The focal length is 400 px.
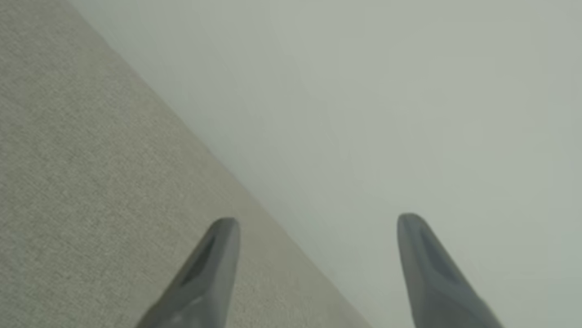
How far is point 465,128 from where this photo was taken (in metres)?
0.63

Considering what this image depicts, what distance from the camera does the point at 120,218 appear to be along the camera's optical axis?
269 millimetres

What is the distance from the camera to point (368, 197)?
27.15 inches

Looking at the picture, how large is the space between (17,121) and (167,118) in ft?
0.56

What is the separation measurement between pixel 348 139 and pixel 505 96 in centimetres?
25.6

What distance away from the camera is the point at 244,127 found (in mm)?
628

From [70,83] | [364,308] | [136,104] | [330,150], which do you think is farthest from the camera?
[364,308]

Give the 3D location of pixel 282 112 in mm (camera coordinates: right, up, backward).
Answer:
(-12, 77, -616)

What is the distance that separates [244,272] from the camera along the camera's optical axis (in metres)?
0.36

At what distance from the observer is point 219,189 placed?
16.28 inches

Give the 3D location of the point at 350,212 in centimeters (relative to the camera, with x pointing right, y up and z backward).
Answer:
(10.6, -8.6, -70.5)

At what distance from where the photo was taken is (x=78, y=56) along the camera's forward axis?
0.34 meters

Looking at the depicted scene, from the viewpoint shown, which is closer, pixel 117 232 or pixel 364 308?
pixel 117 232

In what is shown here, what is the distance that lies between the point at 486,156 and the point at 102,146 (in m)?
0.58

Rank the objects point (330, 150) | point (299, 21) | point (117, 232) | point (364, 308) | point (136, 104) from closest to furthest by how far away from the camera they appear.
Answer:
point (117, 232), point (136, 104), point (299, 21), point (330, 150), point (364, 308)

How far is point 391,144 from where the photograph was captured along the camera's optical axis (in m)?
0.64

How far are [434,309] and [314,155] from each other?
0.58 m

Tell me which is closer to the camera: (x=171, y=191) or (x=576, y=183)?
(x=171, y=191)

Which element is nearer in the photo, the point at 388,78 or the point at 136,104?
the point at 136,104

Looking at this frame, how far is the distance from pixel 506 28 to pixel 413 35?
135 mm

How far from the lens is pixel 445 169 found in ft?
2.18

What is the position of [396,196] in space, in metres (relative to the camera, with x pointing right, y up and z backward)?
(0.186, -0.057, -0.690)

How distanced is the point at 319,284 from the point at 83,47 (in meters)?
0.35
